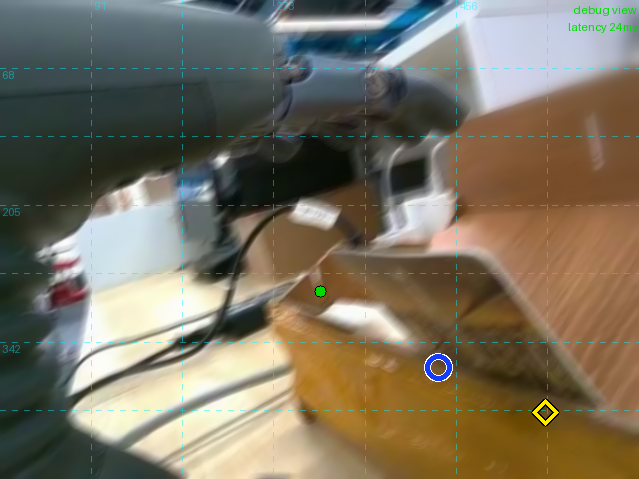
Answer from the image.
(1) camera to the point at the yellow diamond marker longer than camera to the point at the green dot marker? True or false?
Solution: false
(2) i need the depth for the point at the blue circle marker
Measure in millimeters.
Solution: 136
